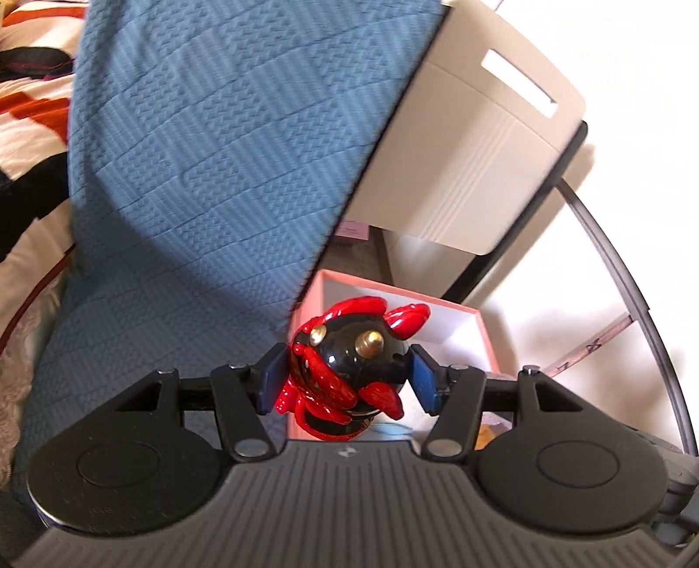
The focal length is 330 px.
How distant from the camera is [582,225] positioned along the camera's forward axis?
0.50 m

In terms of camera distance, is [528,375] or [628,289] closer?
[528,375]

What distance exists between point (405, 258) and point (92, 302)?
37.24 inches

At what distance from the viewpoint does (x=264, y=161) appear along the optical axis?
341 millimetres

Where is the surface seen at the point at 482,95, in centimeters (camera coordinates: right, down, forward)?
(17.0, -23.3, 35.0)

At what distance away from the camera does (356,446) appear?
0.202ft

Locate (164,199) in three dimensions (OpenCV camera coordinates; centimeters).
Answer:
(-23.1, -9.6, 35.1)

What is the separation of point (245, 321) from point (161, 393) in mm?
430

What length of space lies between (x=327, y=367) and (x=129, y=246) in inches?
16.66

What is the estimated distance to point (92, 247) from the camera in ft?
1.20

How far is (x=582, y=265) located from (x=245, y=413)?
2.011 feet

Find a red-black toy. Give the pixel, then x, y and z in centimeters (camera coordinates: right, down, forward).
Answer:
(348, 370), at (-0.1, 3.6, 12.3)

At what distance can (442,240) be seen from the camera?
52.6cm

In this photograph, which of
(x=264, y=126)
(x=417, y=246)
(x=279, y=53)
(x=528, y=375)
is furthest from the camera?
(x=417, y=246)

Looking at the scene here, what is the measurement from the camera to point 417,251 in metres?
1.05

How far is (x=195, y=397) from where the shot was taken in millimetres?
86

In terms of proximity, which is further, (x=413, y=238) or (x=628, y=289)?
(x=413, y=238)

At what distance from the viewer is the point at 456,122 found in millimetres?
374
